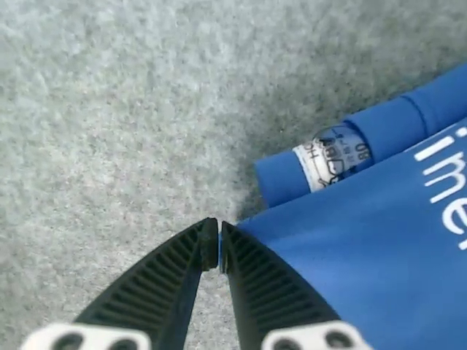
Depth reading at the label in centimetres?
12.4

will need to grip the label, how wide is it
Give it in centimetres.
2.5

